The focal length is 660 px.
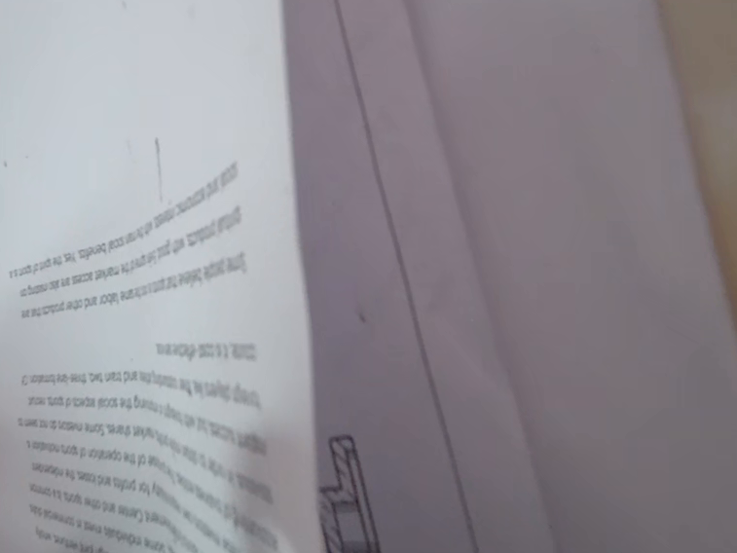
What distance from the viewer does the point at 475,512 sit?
0.108 meters

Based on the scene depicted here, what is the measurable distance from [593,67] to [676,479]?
0.050m

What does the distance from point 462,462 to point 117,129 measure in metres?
0.106

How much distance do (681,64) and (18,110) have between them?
0.595 ft

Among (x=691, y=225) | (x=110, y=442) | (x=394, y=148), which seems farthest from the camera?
(x=110, y=442)

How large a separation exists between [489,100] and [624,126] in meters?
0.019

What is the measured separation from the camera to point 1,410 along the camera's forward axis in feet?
0.675

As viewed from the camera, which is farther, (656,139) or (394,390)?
(394,390)

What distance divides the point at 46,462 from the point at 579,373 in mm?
160

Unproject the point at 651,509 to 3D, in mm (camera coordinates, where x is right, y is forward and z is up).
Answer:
(34, 94, -27)

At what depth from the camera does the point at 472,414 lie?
0.351 ft

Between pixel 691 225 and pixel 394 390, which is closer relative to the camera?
pixel 691 225

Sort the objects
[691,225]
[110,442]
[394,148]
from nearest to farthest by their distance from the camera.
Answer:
1. [691,225]
2. [394,148]
3. [110,442]

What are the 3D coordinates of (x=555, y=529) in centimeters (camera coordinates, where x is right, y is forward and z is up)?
(2.4, 10.1, -3.3)

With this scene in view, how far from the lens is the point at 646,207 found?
3.62 inches

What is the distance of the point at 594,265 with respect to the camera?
0.314 feet

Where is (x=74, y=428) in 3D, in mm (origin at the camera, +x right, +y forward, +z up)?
(-84, 174, -41)

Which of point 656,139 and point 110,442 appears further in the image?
point 110,442

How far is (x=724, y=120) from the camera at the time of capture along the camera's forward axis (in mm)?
87

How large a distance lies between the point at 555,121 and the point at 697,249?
0.91 inches

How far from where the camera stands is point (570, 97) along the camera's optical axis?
96mm

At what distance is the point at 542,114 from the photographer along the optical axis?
98 millimetres

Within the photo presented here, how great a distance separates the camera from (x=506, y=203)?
102 millimetres
